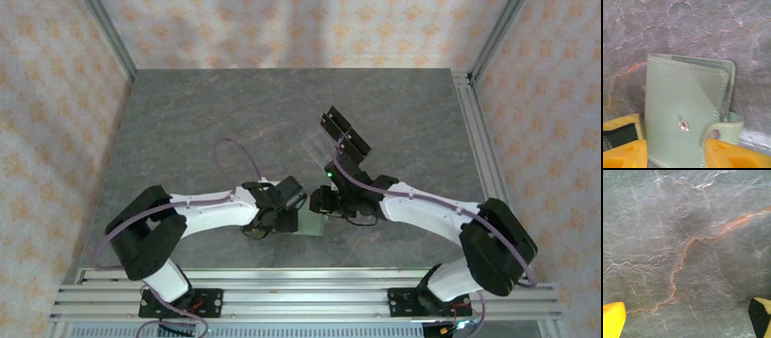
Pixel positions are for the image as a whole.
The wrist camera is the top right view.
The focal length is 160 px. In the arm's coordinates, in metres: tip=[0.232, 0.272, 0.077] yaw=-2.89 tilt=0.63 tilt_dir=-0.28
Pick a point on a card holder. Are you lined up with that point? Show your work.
Card holder: at (685, 123)
Spot straight below the gripper: (707, 119)
Offset right in the picture: about -0.019 m
Offset up in the picture: about -0.007 m
Picture right, in the arm's axes = (cos(yaw), sin(yaw)) = (cos(-2.89), sin(-2.89)) = (-0.969, -0.249)
Picture up, in the arm's axes = (-sin(yaw), cos(yaw)) = (0.249, -0.969)
Move = offset right * picture right + offset up * picture up = -0.019 * (-0.969, -0.249) + (-0.007) * (0.249, -0.969) = (0.017, 0.012) m
Goal = tip + move = (0.232, 0.272) + (0.017, 0.012) = (0.249, 0.284) m
Length of the move = sqrt(0.017^2 + 0.012^2) = 0.021 m
Lined up (within 0.02 m)? 0.021 >= 0.02, so no
